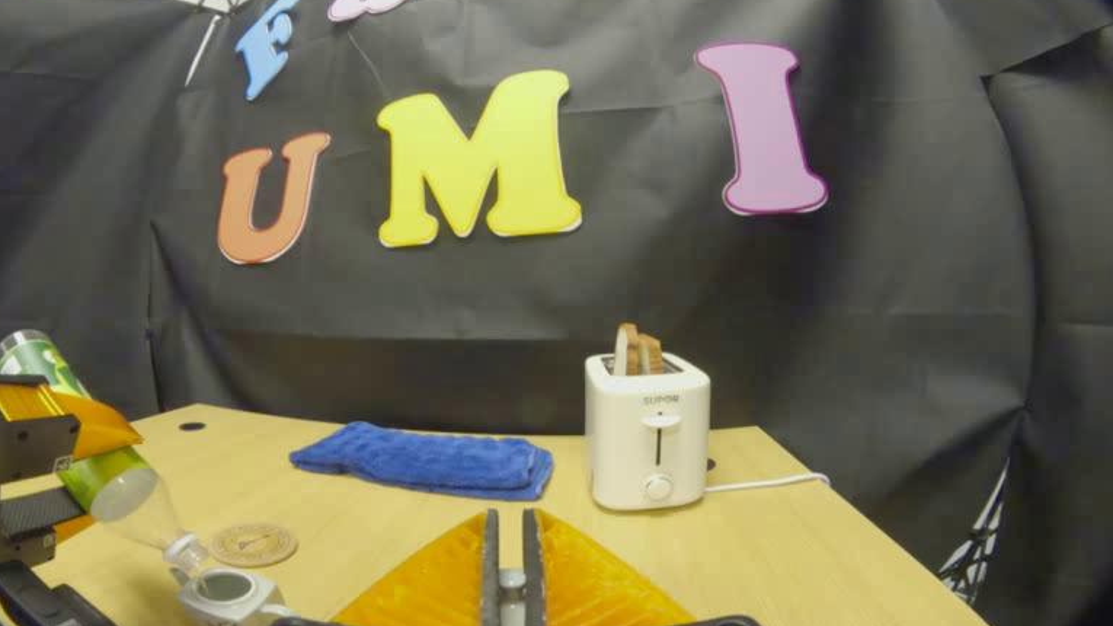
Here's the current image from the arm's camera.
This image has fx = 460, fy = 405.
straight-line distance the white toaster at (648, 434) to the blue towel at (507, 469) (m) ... 0.203
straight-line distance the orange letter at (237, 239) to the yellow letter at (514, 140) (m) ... 0.643
